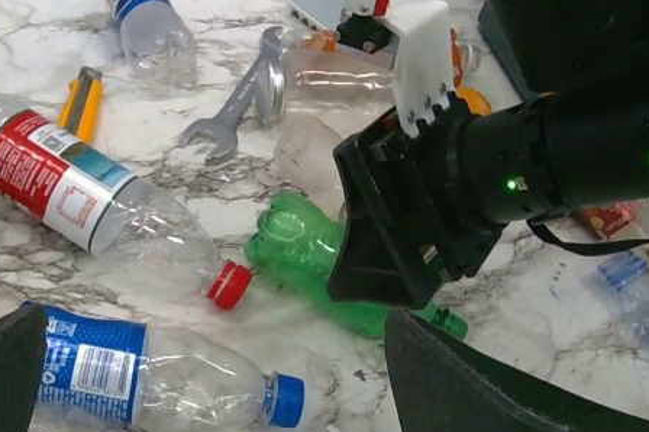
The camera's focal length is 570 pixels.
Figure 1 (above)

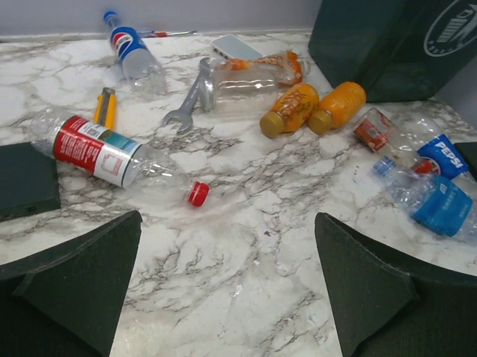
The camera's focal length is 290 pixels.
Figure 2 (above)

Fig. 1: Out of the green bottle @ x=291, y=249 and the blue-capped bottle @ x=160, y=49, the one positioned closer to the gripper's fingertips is the green bottle.
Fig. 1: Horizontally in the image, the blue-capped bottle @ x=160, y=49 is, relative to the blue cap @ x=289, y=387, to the left.
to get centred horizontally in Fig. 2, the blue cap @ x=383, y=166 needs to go left.
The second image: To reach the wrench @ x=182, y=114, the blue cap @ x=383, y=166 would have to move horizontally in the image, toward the left.
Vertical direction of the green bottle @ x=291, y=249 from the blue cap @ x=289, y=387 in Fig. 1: up
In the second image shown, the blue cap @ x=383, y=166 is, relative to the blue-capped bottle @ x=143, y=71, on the right.
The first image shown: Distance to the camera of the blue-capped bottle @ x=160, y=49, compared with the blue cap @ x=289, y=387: farther.
